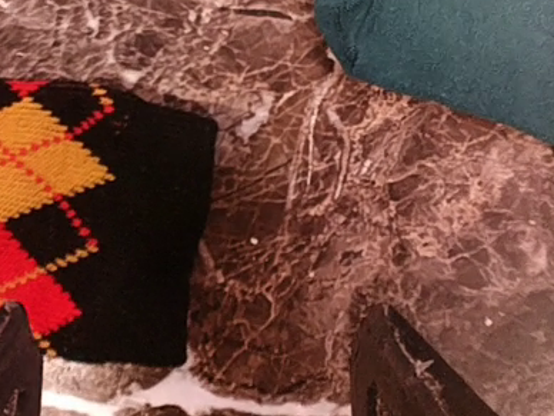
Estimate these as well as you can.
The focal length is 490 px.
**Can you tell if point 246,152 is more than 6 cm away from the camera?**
Yes.

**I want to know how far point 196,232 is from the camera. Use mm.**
136 mm.

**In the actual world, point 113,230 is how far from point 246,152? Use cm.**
4.3 cm.

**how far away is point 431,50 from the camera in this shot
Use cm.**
14.0 cm.

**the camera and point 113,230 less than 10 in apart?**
Yes.

